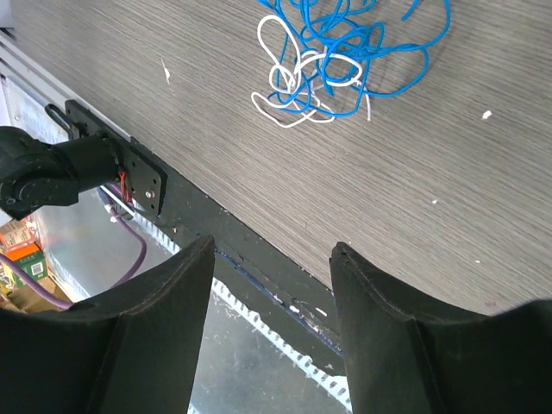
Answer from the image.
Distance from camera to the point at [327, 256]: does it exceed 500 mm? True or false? false
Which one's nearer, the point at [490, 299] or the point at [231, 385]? the point at [490, 299]
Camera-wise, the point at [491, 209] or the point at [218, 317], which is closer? the point at [491, 209]
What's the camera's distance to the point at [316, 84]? approximately 245 mm
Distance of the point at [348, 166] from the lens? approximately 255 mm
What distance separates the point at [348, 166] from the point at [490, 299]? approximately 134 mm
